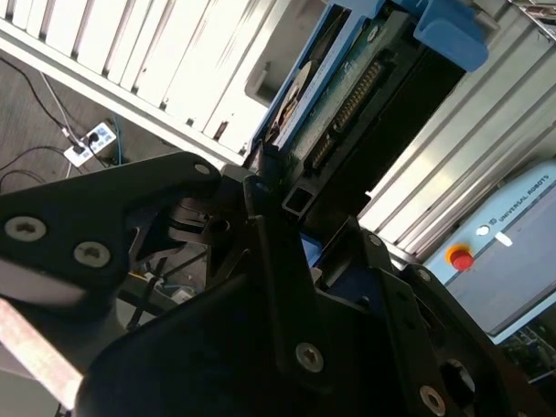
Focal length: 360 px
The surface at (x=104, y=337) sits 65mm from the camera.
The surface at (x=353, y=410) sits 66mm from the camera.
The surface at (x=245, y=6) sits 408mm from the camera.
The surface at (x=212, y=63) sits 443mm from the camera.
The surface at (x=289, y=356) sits 63mm from the camera.
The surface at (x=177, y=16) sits 416mm from the camera.
